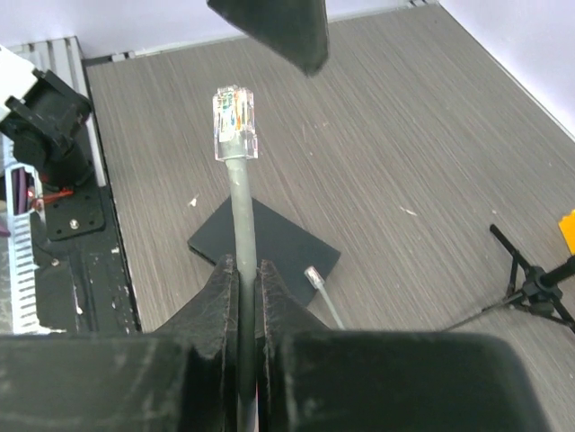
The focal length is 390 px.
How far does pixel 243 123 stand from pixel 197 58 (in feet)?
2.027

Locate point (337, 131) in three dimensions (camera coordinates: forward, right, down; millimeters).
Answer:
(609, 76, -129)

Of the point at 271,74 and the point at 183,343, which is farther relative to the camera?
the point at 271,74

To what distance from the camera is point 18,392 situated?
0.030 metres

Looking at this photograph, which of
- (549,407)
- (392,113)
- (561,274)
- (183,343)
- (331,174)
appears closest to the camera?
(183,343)

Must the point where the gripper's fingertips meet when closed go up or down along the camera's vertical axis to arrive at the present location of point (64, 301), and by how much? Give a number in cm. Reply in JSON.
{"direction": "down", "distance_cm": 7.8}

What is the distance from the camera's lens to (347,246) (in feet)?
1.656

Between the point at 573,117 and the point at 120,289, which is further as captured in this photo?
the point at 573,117

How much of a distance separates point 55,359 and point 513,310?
548 mm

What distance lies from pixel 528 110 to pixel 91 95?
724 mm

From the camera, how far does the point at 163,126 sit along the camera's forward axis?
57.8cm

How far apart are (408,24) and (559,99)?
11.74 inches

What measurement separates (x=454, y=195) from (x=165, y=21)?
23.02 inches

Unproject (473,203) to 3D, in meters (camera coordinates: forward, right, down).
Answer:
(0.564, 0.260, -0.017)

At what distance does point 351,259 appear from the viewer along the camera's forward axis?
496 millimetres

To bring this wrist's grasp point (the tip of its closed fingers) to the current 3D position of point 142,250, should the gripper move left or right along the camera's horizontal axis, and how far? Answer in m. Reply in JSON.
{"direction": "left", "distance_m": 0.165}

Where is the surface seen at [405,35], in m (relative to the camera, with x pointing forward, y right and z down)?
(0.760, 0.224, -0.343)

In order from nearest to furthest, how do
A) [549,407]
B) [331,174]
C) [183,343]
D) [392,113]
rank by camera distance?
[183,343]
[549,407]
[331,174]
[392,113]

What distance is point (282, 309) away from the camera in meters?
0.092

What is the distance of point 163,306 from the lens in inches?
17.17

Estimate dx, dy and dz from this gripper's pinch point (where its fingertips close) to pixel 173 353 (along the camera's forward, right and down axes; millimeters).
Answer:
(-114, 5, -8)

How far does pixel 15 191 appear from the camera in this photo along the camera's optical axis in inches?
19.29

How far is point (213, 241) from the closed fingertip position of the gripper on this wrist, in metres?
0.320

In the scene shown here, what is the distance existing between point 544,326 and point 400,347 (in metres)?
0.545

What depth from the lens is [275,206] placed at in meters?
0.524

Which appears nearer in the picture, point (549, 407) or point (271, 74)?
point (549, 407)

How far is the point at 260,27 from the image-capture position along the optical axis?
6.94 inches
